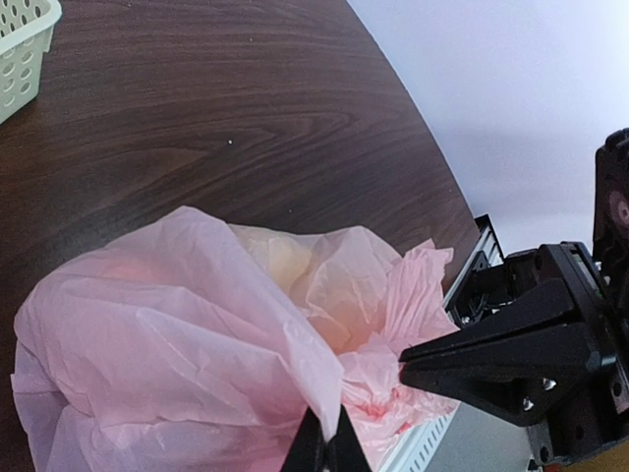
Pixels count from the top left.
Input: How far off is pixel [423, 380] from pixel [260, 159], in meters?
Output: 0.234
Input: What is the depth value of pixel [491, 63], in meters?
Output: 0.513
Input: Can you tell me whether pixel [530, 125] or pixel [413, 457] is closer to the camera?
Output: pixel [413, 457]
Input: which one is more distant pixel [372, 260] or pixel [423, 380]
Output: pixel [372, 260]
